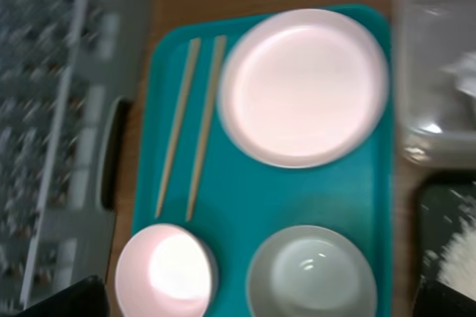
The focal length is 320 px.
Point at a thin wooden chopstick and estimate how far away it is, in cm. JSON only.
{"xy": [195, 44], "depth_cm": 42.6}
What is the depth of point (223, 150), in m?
0.394
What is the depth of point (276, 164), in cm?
35.4
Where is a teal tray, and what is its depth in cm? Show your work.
Pixel: (258, 198)
Edge pixels: (138, 185), (390, 187)
Size in pixels = √((390 - 138)² + (187 - 185)²) = 252 px
Physical size ≈ 29.9 cm
Depth = focal length · physical size / size in pixels = 320 · 29.9 / 252 = 38.0 cm
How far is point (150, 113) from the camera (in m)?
0.423
